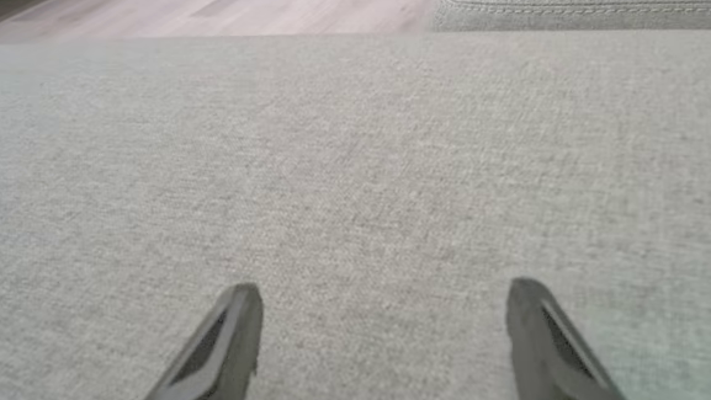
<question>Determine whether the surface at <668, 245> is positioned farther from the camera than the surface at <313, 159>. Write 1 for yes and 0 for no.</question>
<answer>0</answer>
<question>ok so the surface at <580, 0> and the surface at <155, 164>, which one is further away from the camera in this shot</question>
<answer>the surface at <580, 0></answer>
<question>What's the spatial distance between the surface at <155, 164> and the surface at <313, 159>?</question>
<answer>50 millimeters</answer>
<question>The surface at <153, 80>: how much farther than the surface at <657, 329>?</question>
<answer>153 millimeters</answer>
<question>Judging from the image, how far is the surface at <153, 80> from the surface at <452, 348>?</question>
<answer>193 millimeters</answer>
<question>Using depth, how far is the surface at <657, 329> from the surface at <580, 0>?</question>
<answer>341 millimeters</answer>
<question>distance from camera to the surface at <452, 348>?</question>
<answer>105 millimeters</answer>
